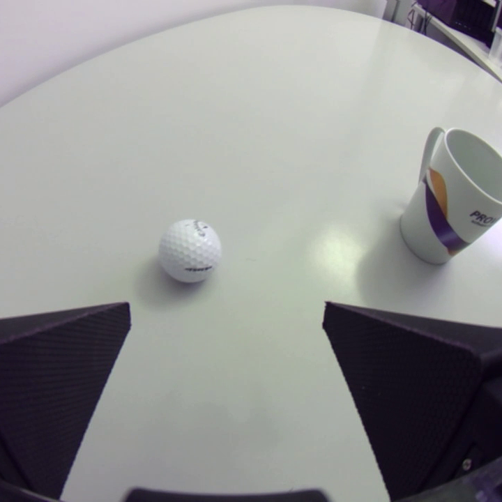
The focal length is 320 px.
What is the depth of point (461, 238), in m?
0.198
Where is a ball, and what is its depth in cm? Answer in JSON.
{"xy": [189, 252], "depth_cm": 19.9}
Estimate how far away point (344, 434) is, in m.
0.169
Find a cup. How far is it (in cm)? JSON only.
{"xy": [458, 198], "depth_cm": 18.0}
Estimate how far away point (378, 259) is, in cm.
24.4
